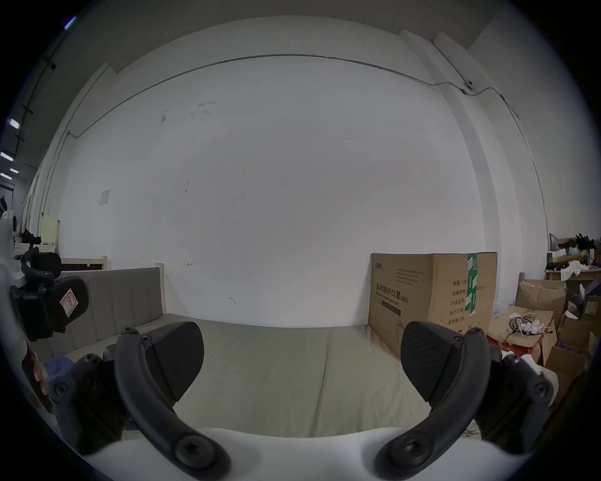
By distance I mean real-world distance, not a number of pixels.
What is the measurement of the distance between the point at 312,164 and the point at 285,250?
0.628 metres

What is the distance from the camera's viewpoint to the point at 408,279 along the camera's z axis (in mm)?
694

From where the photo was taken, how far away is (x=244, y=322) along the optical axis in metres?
1.077

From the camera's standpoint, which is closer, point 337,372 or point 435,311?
point 435,311

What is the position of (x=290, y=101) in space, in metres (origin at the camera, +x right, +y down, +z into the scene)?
(-0.088, -1.185, 1.214)

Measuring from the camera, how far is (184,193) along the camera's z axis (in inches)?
44.41

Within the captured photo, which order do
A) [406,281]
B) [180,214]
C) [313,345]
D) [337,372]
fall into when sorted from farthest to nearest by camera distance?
[180,214], [313,345], [406,281], [337,372]

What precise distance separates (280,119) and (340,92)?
649 millimetres

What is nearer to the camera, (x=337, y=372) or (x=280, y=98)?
(x=337, y=372)

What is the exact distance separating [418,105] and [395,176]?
3.489ft

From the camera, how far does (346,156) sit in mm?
1179

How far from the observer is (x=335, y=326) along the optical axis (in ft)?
3.586

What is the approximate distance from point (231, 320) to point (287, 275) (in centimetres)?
50.9

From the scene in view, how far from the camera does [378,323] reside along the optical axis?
3.043ft

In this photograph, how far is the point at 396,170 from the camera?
117.6cm

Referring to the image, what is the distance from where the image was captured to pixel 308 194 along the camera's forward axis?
3.789ft

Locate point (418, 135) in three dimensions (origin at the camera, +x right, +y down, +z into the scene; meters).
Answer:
(1.078, -0.957, 1.199)

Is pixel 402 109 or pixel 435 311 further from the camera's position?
pixel 402 109

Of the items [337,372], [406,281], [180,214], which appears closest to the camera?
[337,372]

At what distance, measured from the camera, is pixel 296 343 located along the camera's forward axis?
33.67 inches

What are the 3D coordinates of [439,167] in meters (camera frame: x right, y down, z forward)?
(1.248, -0.661, 1.182)

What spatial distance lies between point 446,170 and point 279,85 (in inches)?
68.53

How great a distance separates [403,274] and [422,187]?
88.4 centimetres
